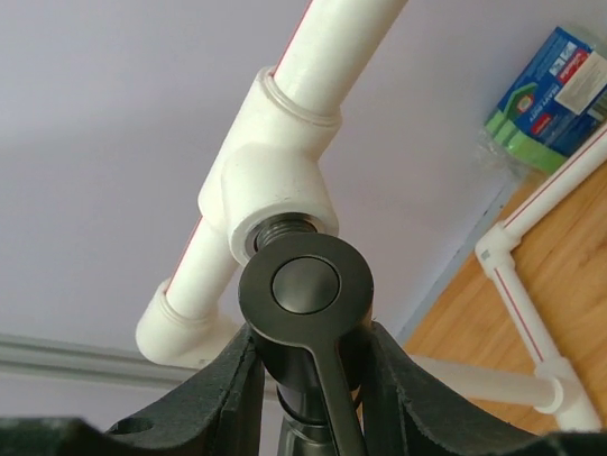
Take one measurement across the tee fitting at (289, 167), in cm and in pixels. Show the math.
Actual span ≈ 5.5 cm
Opposite edges: (241, 265), (315, 115)
Span in the image = sqrt((315 - 241)^2 + (265 - 115)^2) = 167 px
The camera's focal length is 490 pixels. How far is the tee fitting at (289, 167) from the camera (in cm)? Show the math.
Depth = focal length * actual span / span in the image = 490 * 5.5 / 167 = 16.1 cm
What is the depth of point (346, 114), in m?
0.501
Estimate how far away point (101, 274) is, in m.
0.539
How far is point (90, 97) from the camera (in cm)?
43.2
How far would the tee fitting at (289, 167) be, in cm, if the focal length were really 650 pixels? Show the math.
Depth = focal length * actual span / span in the image = 650 * 5.5 / 167 = 21.4 cm
